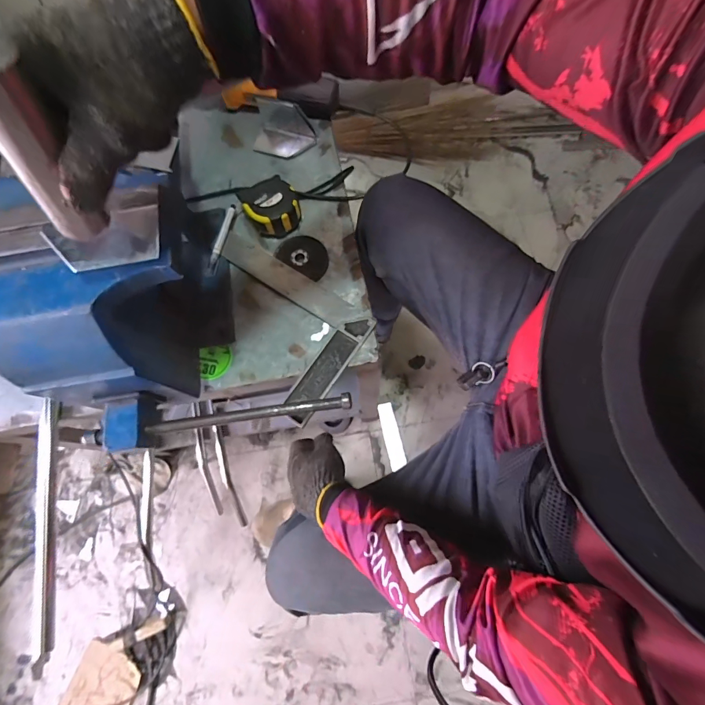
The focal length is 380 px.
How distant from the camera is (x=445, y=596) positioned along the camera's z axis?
35.6 cm

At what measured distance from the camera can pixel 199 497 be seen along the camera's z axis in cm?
100.4

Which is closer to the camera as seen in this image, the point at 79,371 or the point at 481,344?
the point at 79,371

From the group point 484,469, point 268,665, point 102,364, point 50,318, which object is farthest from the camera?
point 268,665

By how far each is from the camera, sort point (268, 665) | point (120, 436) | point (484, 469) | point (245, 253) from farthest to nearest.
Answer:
point (268, 665) → point (245, 253) → point (484, 469) → point (120, 436)

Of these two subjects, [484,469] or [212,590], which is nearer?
[484,469]

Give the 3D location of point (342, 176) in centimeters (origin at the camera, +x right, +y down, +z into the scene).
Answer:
(-1.6, -30.0, 65.0)

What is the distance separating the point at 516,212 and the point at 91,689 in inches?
66.93

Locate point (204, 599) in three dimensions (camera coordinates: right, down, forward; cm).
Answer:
(-36.3, 60.5, 93.2)

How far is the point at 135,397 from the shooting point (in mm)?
422

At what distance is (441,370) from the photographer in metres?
1.084

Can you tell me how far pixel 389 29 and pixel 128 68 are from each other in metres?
0.169

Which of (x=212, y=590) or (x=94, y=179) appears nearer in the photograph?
(x=94, y=179)

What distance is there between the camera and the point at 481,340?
0.532 meters

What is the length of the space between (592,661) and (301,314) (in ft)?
1.568

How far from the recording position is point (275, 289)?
1.927 ft

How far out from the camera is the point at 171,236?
22.42 inches

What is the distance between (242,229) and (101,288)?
334 mm

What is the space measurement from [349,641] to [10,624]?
32.48 inches

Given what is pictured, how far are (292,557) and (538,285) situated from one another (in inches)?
18.94

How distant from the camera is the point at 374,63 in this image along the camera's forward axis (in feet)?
0.927

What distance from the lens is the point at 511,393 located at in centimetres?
44.1

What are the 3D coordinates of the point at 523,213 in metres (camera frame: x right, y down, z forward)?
(0.550, -0.448, 1.225)
